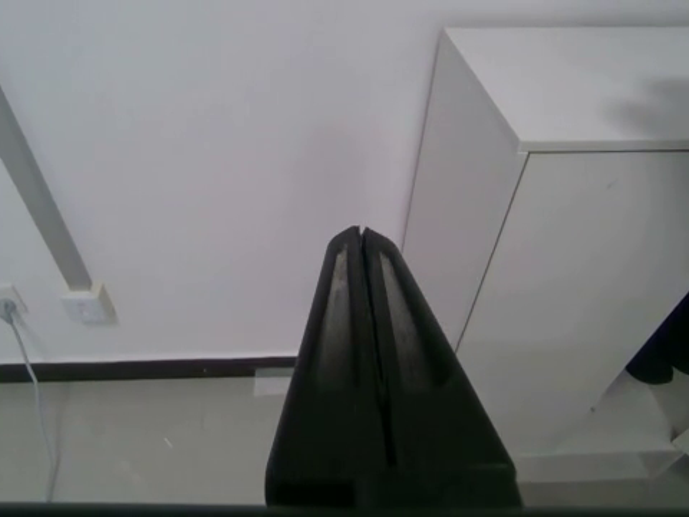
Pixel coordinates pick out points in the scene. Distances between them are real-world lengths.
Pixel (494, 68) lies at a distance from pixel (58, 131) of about 493 mm.
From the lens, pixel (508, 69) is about 412 mm away.
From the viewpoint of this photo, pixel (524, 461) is 809 mm away.
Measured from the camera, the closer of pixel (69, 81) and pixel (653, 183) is pixel (653, 183).
